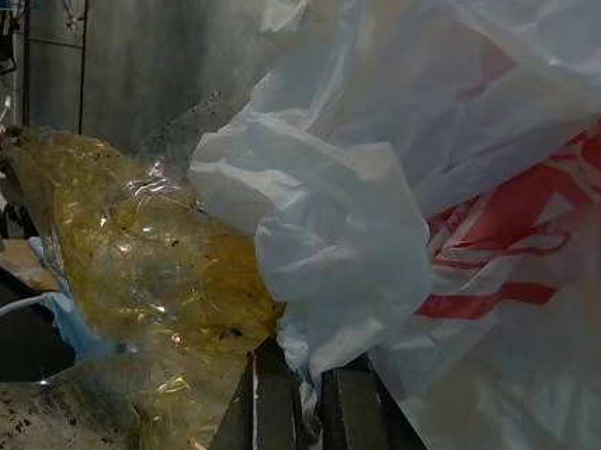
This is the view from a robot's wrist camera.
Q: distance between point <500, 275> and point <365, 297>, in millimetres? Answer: 30 mm
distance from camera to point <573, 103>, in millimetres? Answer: 91 mm
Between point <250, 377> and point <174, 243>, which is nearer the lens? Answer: Point <250, 377>
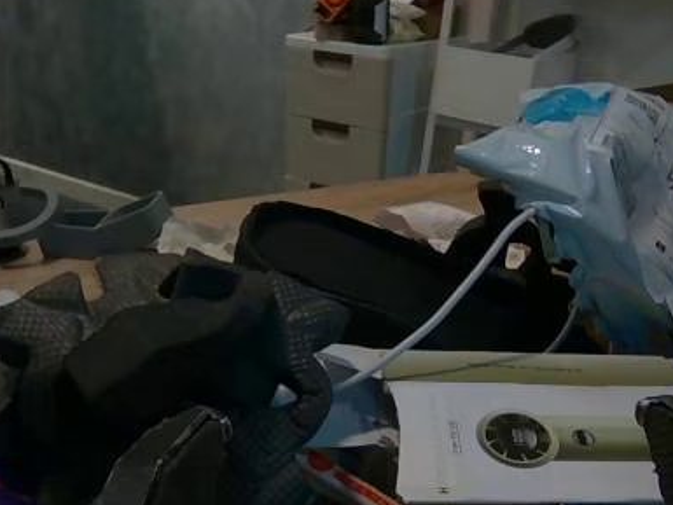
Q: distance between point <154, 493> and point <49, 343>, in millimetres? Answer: 159 mm
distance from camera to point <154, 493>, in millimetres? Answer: 78 mm
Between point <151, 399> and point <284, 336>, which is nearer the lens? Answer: Point <151, 399>
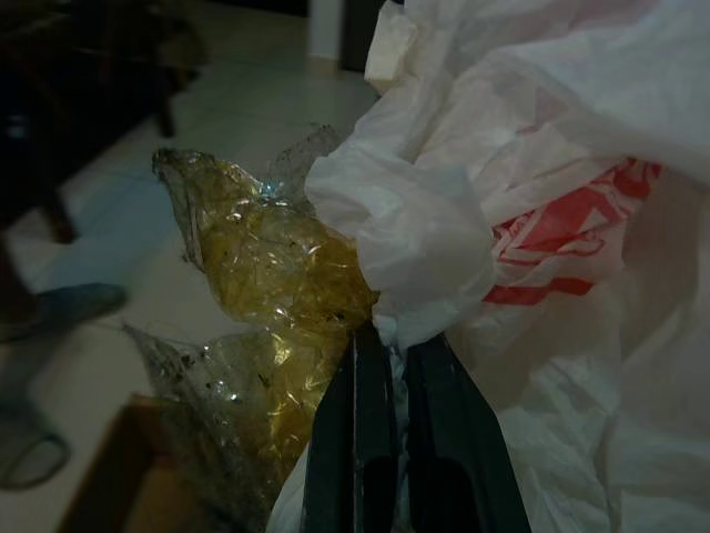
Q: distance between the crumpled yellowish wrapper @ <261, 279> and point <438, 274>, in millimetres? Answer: 48 mm
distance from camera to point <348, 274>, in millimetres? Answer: 100 mm
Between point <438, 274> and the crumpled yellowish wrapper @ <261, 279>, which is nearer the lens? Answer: Point <438, 274>
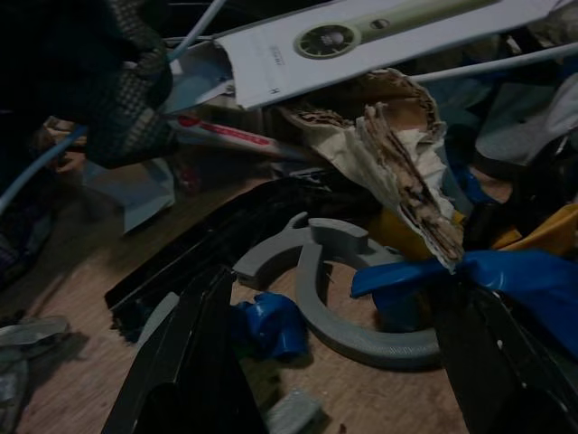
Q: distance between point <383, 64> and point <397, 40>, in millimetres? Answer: 17 mm
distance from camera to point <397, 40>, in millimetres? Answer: 147 mm
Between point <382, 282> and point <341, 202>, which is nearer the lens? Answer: Point <382, 282>
